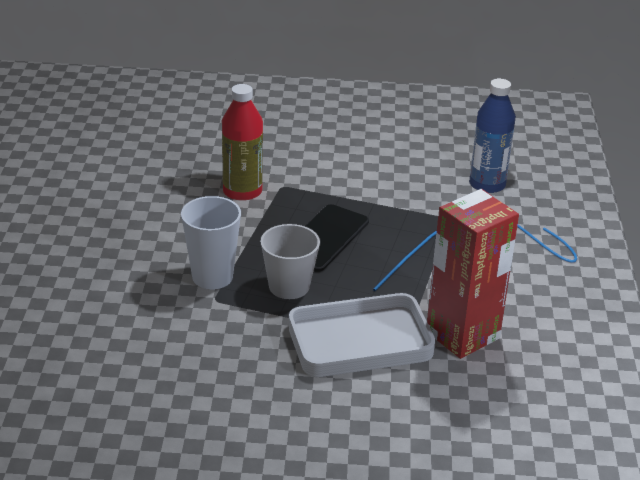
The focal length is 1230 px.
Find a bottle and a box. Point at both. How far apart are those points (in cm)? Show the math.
Bottle: pixel (242, 146), depth ~ 182.3 cm
Box: pixel (471, 272), depth ~ 151.6 cm
Offset across the image ~ 35.0 cm
Depth offset = 182.3 - 151.6 = 30.7 cm
Straight-line distance = sqrt(offset across the image**2 + depth offset**2) = sqrt(35.0**2 + 30.7**2) = 46.6 cm
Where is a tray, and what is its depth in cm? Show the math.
Location: (360, 334)
Opposite edges: (294, 344), (427, 325)
Size in pixels = sqrt((427 - 294)**2 + (344 - 325)**2) = 134 px
Actual size ~ 18.1 cm
Distance = focal length * actual size / size in pixels = 1230 * 18.1 / 134 = 166.1 cm
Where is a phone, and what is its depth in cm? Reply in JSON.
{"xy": [335, 232], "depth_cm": 180.5}
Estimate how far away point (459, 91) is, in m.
2.179
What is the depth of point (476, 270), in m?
1.520
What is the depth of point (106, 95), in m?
2.127
